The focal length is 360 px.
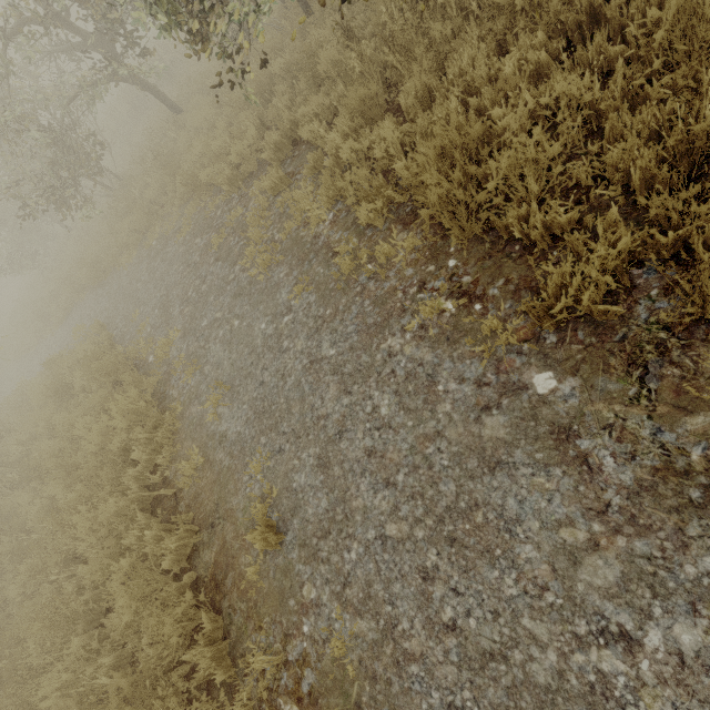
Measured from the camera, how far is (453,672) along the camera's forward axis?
2152mm

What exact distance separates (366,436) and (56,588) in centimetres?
569

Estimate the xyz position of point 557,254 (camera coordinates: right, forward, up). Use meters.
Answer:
(1.54, 2.70, 0.76)

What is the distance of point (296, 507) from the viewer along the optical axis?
11.1 feet

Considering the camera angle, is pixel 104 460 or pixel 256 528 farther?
pixel 104 460

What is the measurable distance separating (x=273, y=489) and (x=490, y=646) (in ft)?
7.28

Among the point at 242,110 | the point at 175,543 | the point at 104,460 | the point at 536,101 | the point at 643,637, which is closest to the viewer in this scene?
the point at 643,637

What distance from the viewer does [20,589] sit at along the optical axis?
5.67m

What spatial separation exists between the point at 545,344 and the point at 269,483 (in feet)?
9.55

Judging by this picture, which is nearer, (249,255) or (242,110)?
(249,255)

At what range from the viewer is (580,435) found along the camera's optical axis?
2.21 metres

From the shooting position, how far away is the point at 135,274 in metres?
10.2

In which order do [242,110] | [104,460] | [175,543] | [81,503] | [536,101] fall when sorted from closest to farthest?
[536,101] < [175,543] < [81,503] < [104,460] < [242,110]

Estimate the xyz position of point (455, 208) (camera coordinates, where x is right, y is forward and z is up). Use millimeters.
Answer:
(891, 3150, 1304)

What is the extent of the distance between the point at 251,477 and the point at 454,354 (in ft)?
8.48

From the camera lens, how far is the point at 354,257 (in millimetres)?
4293

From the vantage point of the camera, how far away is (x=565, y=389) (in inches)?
93.1

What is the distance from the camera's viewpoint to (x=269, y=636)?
303 cm

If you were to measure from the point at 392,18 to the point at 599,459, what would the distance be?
587 cm

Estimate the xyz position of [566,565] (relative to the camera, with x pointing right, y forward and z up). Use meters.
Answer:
(1.20, 2.02, -1.20)

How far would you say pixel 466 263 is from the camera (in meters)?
3.25

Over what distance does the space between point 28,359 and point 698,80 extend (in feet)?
71.8

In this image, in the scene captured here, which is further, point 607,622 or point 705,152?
point 705,152
